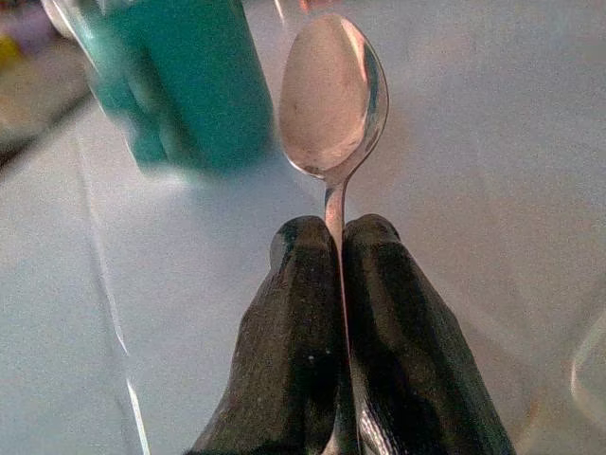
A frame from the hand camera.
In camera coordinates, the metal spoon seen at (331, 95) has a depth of twelve centimetres.
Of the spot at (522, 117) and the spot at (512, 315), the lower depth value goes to the spot at (512, 315).
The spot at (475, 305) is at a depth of twelve centimetres.
